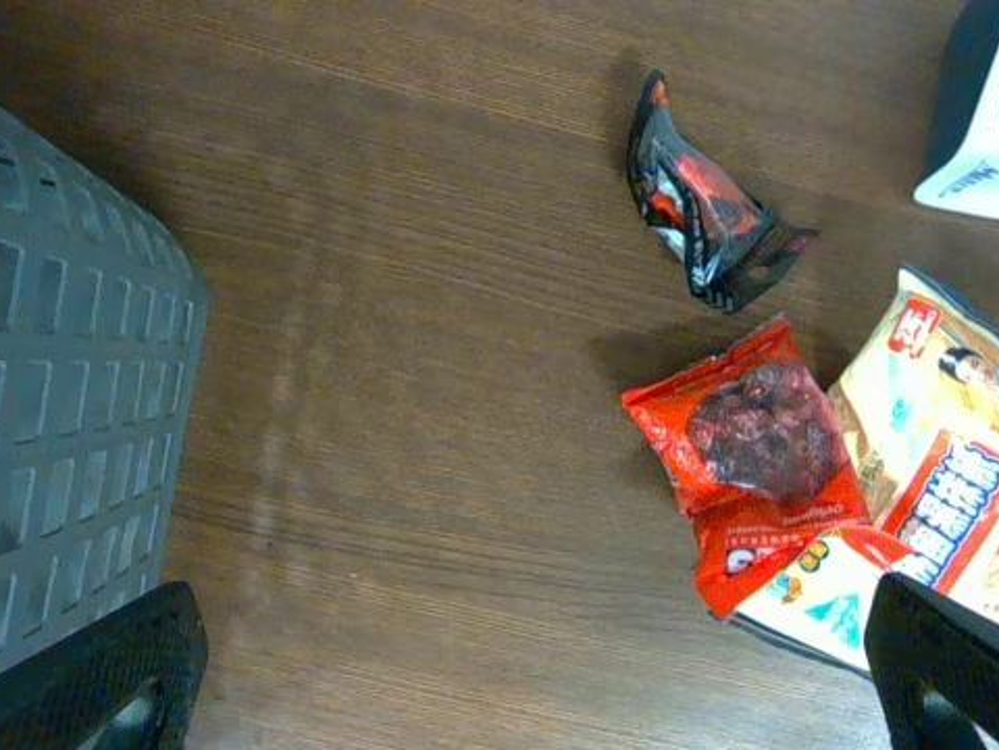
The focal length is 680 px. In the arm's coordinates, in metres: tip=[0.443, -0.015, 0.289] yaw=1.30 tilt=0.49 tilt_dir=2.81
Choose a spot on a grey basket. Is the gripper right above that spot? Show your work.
Grey basket: pixel (42, 288)
Where the gripper would land: (520, 450)
Gap right in the picture ~ -0.158 m
Gap up in the picture ~ 0.064 m
Picture right, in the arm's axes = (cos(yaw), sin(yaw)) = (cos(1.30), sin(1.30)) = (0.267, 0.964)
Picture up, in the arm's axes = (-sin(yaw), cos(yaw)) = (-0.964, 0.267)
Move = gap right * picture right + gap up * picture up = -0.158 * (0.267, 0.964) + 0.064 * (-0.964, 0.267) = (-0.104, -0.135) m
Target = tip + move = (0.443, -0.015) + (-0.104, -0.135) = (0.339, -0.150) m
Length of the move = sqrt((-0.104)**2 + (-0.135)**2) = 0.170 m
Lined up (within 0.02 m)? 0.170 >= 0.02, so no
